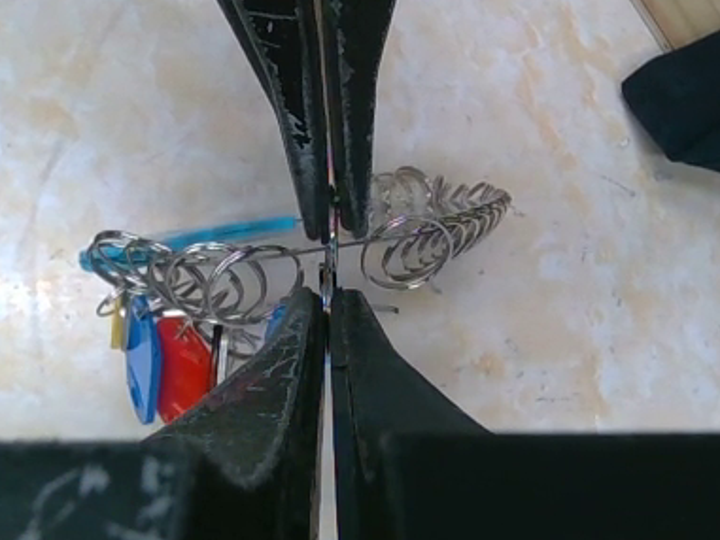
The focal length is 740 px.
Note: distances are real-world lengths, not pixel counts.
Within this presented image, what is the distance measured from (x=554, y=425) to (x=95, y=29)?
0.263 metres

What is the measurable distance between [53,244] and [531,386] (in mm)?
210

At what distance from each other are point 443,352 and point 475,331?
1.7 centimetres

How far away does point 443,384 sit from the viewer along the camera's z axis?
0.323 metres

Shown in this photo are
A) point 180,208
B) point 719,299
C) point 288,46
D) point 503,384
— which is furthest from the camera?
point 719,299

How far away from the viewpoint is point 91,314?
29.3cm

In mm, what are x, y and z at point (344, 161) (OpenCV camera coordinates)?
(-3, -21, 143)

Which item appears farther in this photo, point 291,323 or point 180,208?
point 180,208

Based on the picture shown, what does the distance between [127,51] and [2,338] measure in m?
0.126

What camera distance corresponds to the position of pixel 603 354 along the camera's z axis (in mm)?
343

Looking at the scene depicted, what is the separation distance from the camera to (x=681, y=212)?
36.0 cm

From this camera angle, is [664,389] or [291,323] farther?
[664,389]

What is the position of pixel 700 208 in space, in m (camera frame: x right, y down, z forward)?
(0.167, -0.030, 0.363)

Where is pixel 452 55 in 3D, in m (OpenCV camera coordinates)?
(0.043, -0.101, 0.340)

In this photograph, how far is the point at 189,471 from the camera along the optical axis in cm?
3.9

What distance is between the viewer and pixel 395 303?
0.322m

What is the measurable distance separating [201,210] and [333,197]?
0.166 meters

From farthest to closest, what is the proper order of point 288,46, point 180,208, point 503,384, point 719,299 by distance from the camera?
point 719,299
point 503,384
point 180,208
point 288,46

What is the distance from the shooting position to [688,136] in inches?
12.94

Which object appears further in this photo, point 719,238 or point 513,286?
point 719,238

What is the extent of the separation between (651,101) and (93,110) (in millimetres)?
249

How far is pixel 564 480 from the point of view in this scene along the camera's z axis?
41 mm

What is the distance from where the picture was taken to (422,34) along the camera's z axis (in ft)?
1.107
